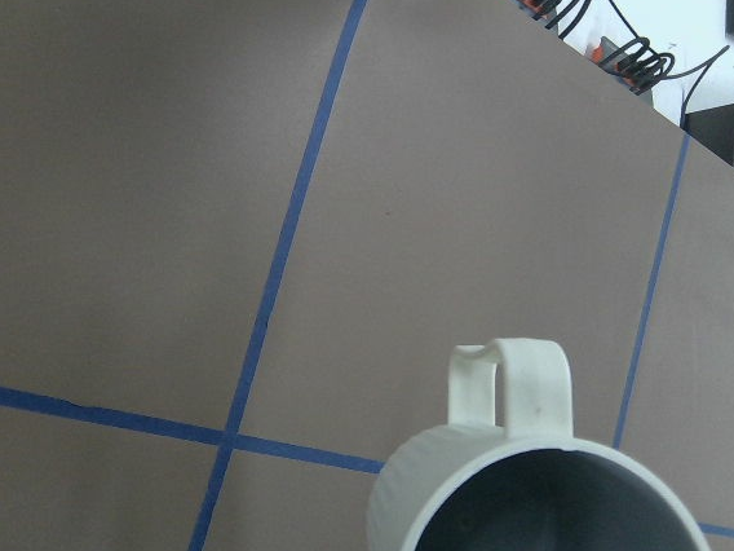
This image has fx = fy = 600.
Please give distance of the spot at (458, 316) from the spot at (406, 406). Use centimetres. 8.5 cm.
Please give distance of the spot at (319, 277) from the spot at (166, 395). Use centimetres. 13.0 cm.
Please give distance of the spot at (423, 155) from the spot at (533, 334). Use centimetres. 19.0 cm.
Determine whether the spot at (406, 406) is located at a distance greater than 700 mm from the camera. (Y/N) N.
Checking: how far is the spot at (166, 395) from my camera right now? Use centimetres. 37.3 cm.
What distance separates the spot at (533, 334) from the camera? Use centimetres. 53.7 cm.
